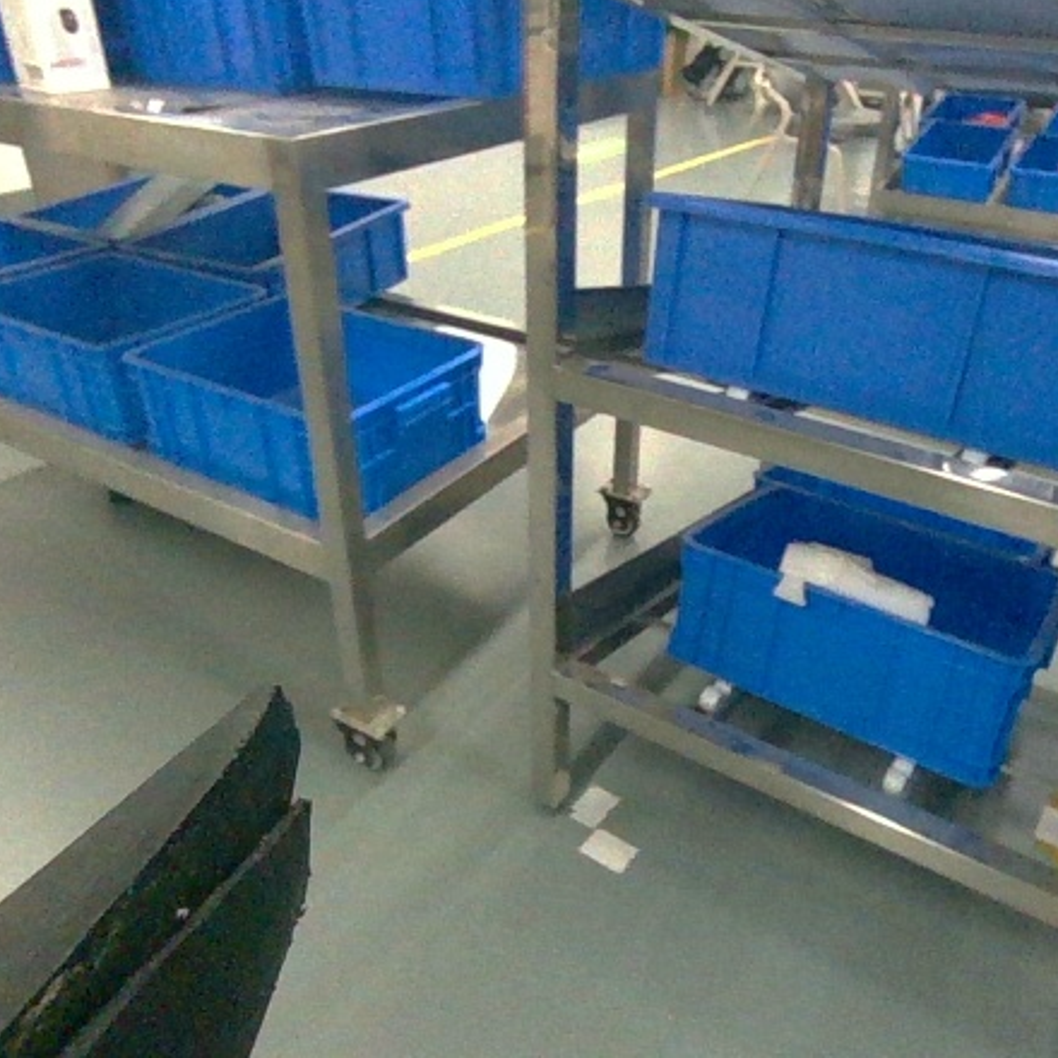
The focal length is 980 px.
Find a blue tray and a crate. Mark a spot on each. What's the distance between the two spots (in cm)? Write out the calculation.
Blue tray: at (931, 691), depth: about 108.1 cm
Crate: at (46, 335), depth: about 146.0 cm
Difference in the image plane: about 129.3 cm
Depth difference = 146.0 - 108.1 = 37.9 cm
Distance = sqrt(difference in the image plane^2 + depth difference^2) = sqrt(129.3^2 + 37.9^2) = 134.7 cm
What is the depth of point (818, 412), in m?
0.964
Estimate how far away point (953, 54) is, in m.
1.045
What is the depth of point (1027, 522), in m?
0.810
